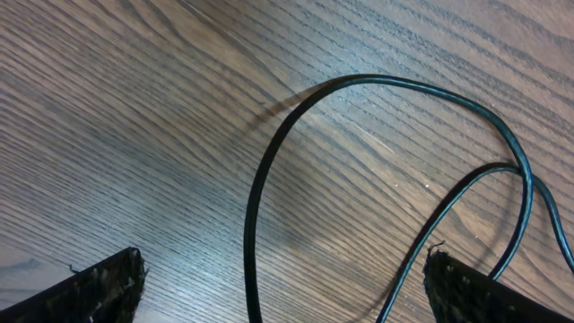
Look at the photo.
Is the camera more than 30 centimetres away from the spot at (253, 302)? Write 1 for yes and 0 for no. 0
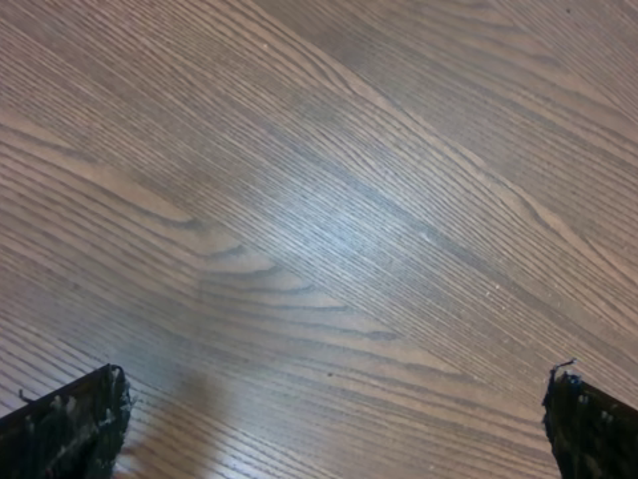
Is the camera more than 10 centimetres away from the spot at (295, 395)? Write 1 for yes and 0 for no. 1
